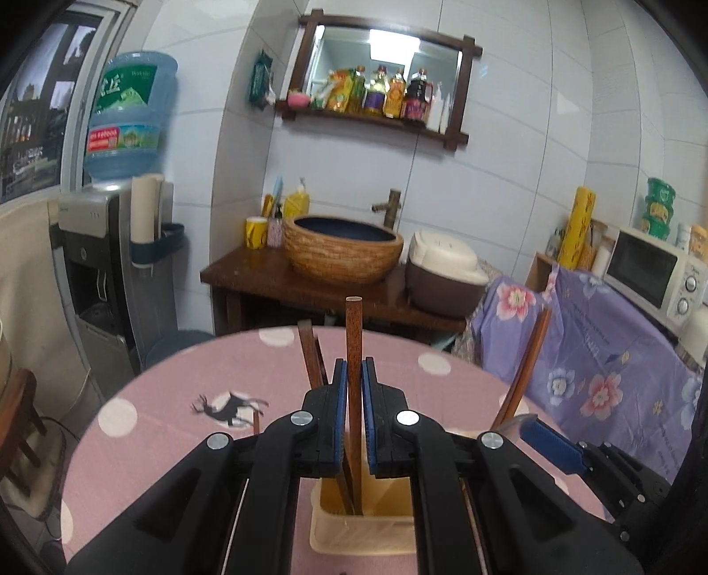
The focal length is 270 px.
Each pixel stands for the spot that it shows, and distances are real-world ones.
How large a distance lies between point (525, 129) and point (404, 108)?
1.907ft

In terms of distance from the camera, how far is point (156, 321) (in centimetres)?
73.3

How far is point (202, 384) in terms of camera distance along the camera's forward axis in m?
0.355

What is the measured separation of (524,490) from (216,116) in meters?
0.894

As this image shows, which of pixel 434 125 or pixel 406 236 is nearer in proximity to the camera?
pixel 434 125

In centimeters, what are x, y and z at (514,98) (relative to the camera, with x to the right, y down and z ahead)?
(69.8, -87.2, 79.3)

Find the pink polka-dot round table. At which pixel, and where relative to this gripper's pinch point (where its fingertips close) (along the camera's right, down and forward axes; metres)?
(176, 424), offset (-0.238, 0.136, 0.145)

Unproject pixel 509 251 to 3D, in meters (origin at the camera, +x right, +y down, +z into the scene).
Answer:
(0.712, -0.211, 1.097)

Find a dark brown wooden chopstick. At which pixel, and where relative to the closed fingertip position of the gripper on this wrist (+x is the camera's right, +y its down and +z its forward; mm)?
[354, 354], offset (0, -10, -13)

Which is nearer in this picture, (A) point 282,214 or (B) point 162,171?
(B) point 162,171

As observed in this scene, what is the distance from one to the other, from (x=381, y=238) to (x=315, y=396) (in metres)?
0.881

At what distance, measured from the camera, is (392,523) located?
0.387 ft

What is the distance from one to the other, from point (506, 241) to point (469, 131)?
51.7 centimetres

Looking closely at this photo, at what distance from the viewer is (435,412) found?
15.71 inches

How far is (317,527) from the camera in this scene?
0.133 meters

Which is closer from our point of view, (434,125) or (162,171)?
(162,171)

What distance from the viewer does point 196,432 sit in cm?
27.7

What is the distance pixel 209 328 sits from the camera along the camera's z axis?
0.867m

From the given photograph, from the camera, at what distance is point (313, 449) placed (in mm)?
69
